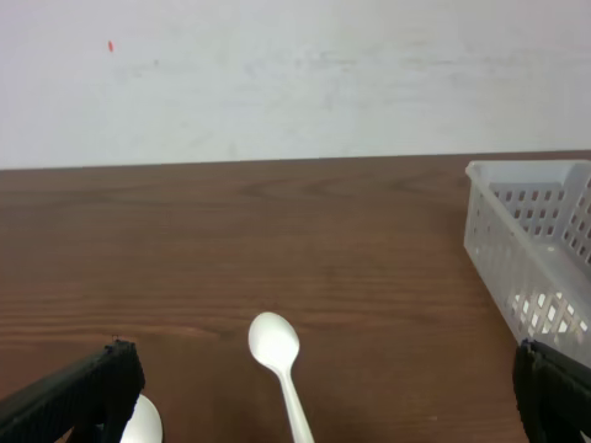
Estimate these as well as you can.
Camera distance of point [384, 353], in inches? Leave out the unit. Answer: 11.7
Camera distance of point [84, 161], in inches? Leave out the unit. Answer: 24.2
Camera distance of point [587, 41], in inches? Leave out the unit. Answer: 21.3
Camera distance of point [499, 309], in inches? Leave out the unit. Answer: 13.0
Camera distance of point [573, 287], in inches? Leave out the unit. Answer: 13.6
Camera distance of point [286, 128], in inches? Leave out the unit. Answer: 23.3
